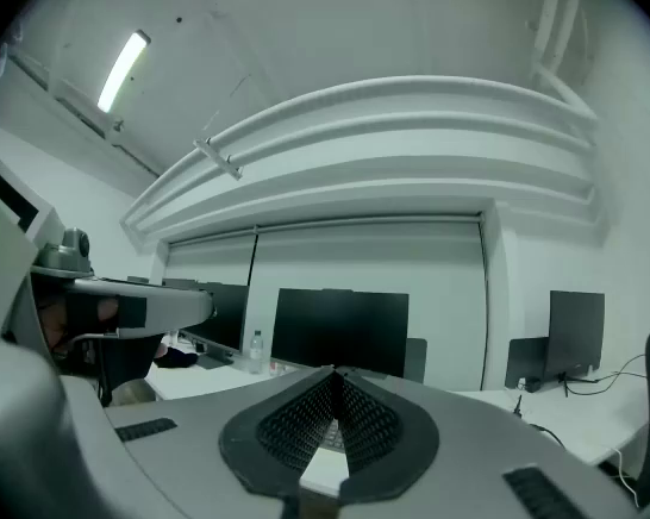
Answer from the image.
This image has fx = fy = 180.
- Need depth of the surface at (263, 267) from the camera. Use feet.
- 4.7 feet
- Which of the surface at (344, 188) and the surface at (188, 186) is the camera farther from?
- The surface at (188, 186)
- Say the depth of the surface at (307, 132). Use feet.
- 2.9 feet
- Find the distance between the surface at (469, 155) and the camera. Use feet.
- 2.6 feet
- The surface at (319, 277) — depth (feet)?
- 4.0 feet
